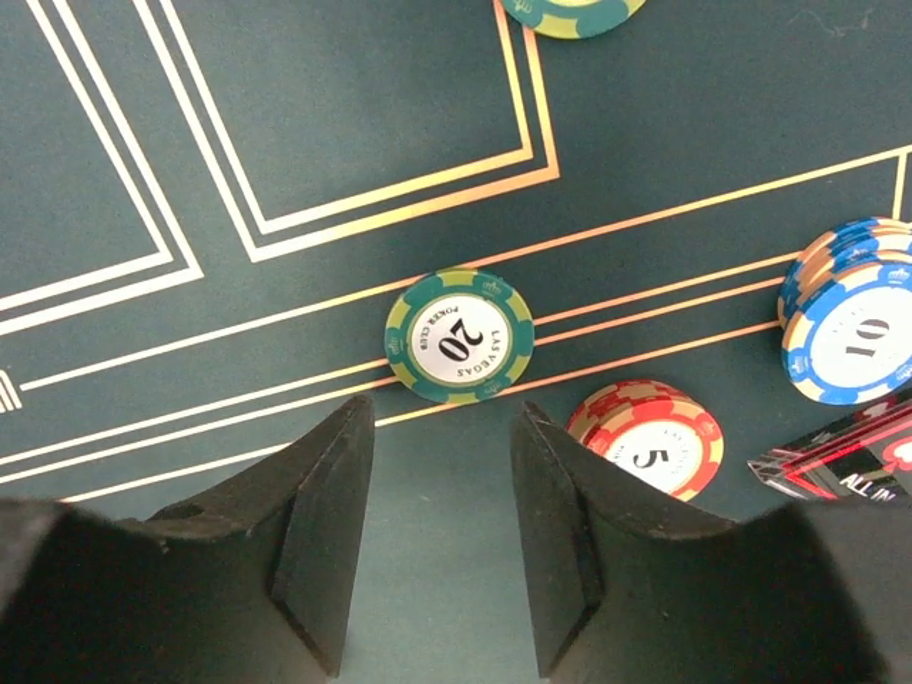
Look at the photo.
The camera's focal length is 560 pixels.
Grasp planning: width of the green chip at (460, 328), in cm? 4 cm
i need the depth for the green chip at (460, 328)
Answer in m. 0.15 m
